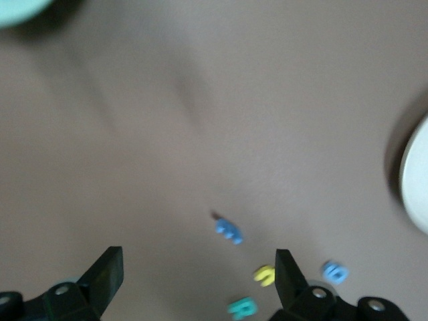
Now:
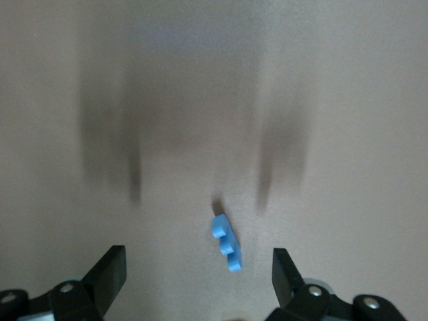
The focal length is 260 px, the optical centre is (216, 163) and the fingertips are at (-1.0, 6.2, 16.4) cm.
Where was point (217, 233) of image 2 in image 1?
[219, 229]
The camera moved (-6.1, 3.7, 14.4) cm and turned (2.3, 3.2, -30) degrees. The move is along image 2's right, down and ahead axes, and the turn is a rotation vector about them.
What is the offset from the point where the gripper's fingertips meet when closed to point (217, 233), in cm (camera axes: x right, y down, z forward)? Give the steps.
In image 1: (219, 229)
Lens distortion: small
Without the rotation = (219, 229) rotated by (-2.3, -3.2, 30) degrees = (168, 229)
Disparity in x = 168 - 217 = -49 px
Pixels from centre = 168 - 216 = -48 px
Depth = (focal length * move right - pixels from centre * move ahead) / disparity = (260 * (-6.1) - (-48) * 14.4) / (-49) = (-1586 - (-691.2)) / (-49) = -894.8 / (-49) = 18.3 cm
Right of the camera = (x - centre x) * depth / focal length = (217 - 216) * 18.3 / 260 = 0.1 cm
Down from the camera = (y - centre y) * depth / focal length = (233 - 163) * 18.3 / 260 = 4.9 cm
Offset = (right, down, depth) - fingertips = (0.1, 4.9, 18.3) - (-1.0, 6.2, 16.4) = (1.1, -1.3, 1.9) cm
Between the fingers? no
